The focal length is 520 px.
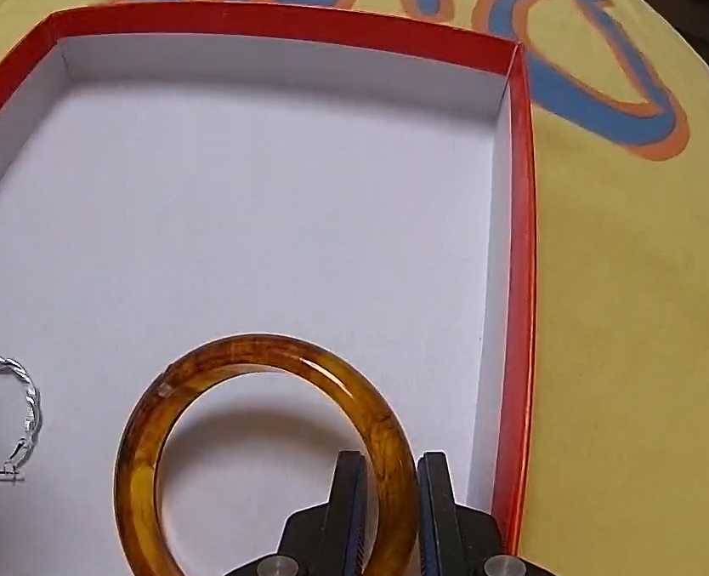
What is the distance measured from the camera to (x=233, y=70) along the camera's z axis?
203mm

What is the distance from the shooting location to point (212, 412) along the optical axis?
0.134 metres

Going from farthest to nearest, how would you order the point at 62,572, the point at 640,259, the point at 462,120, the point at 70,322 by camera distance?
the point at 462,120 → the point at 640,259 → the point at 70,322 → the point at 62,572

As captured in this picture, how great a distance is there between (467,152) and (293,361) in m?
0.118

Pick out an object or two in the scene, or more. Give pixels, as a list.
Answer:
- chunky amber bangle [262,476]

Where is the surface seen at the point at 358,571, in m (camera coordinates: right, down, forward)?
(0.000, 0.046, 0.077)

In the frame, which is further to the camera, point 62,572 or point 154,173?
point 154,173

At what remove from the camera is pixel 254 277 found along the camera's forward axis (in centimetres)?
15.8

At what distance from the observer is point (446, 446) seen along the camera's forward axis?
0.129 m

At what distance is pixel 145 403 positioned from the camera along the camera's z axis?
12.1 cm

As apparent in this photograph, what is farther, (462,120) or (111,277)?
(462,120)

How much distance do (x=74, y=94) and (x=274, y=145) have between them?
0.110 m

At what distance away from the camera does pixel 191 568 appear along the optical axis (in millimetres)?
111

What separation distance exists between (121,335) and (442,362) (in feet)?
0.309

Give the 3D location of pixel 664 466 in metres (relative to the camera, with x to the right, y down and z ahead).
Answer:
(0.091, 0.051, 0.129)

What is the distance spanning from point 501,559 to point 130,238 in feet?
0.484

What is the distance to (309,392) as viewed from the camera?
13.9cm

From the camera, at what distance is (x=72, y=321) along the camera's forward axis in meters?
0.146
